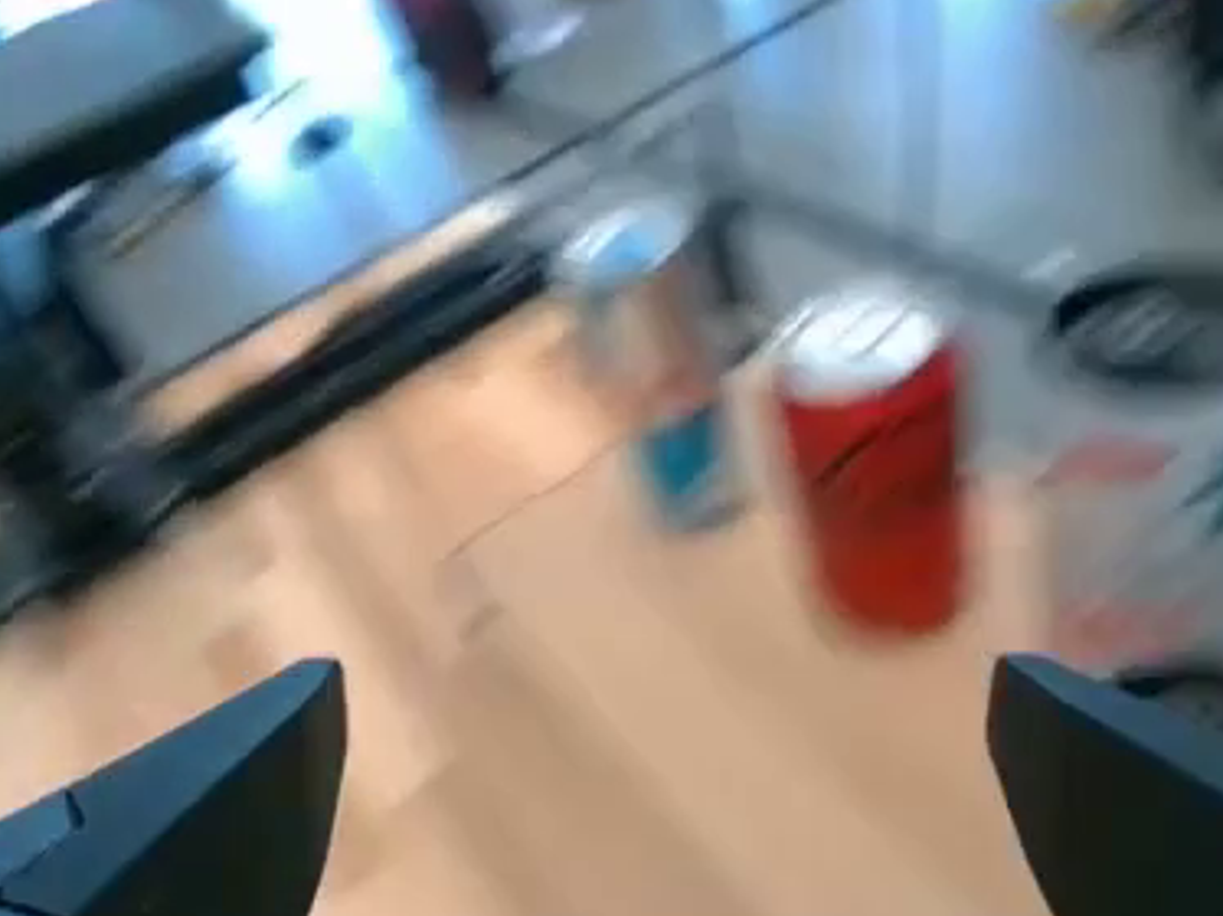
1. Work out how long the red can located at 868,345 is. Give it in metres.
0.123 metres
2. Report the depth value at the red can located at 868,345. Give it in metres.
0.334 metres
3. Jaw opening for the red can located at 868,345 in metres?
0.053 metres
